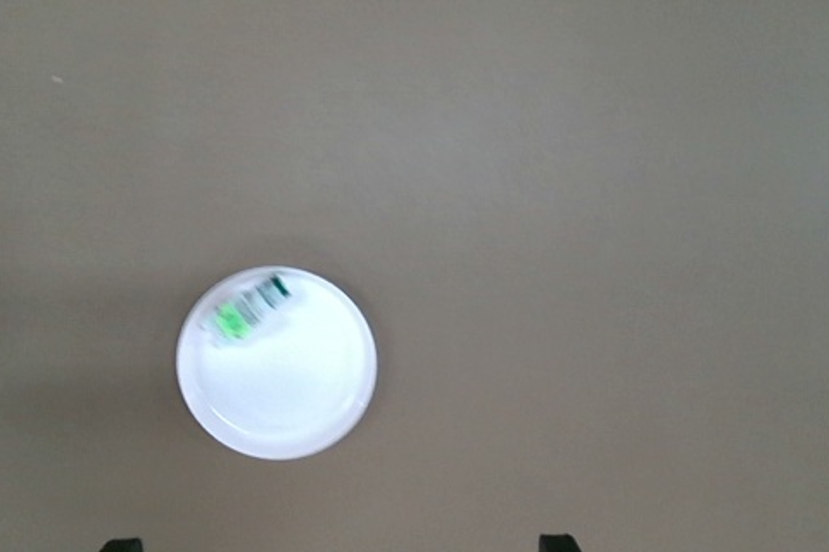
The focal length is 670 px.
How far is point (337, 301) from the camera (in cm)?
63.7
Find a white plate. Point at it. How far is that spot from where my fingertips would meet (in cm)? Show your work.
Where the fingertips would meet: pixel (341, 549), depth: about 16.4 cm
White plate: pixel (284, 394), depth: about 64.9 cm
Ahead = object depth - fingertip depth = 64.9 - 16.4 = 48.5 cm
Right of the fingertips: about -8.7 cm
Down from the fingertips: about 2.5 cm
Distance = sqrt(ahead^2 + right^2 + down^2) = sqrt(48.5^2 + (-8.7)^2 + 2.5^2) = 49.3 cm
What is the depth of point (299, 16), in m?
0.603
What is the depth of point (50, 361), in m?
0.624
